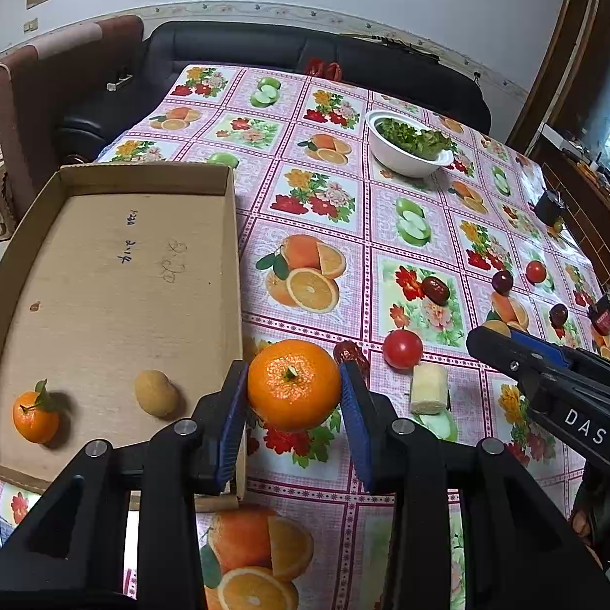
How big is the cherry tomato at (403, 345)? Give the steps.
Actual size ≈ 3.0 cm
Endpoints: (393, 367), (411, 331)
Apparent size = √((411 − 393)² + (367 − 331)²) = 40 px
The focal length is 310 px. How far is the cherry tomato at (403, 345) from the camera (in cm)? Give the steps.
Depth = focal length × actual size ÷ apparent size = 310 × 3.0 ÷ 40 = 23.2 cm
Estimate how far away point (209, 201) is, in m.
0.309
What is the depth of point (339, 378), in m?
0.108
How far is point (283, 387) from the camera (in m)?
0.098
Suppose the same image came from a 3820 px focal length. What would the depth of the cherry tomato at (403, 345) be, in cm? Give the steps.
Depth = focal length × actual size ÷ apparent size = 3820 × 3.0 ÷ 40 = 286.5 cm
